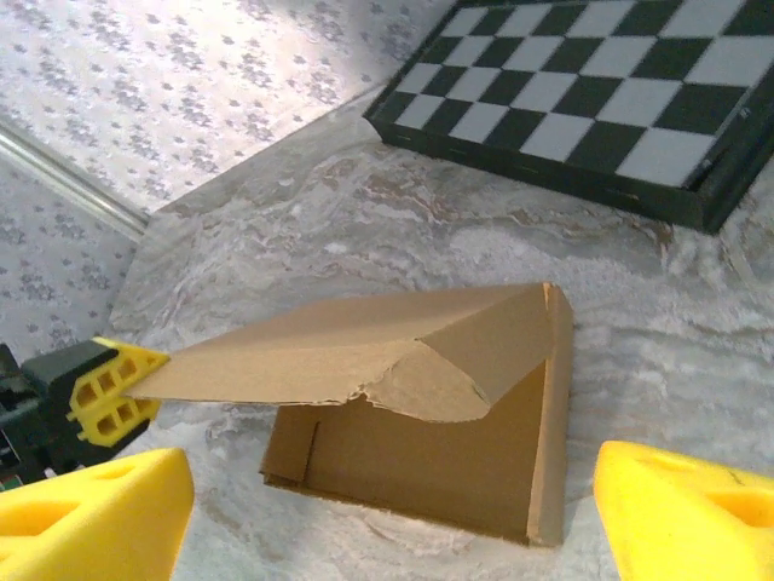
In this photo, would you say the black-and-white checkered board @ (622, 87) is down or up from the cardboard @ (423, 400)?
Up
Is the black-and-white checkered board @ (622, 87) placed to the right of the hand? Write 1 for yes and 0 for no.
1
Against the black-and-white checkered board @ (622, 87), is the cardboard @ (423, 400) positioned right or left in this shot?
Left
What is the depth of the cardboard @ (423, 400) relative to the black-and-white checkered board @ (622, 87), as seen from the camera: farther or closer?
Closer
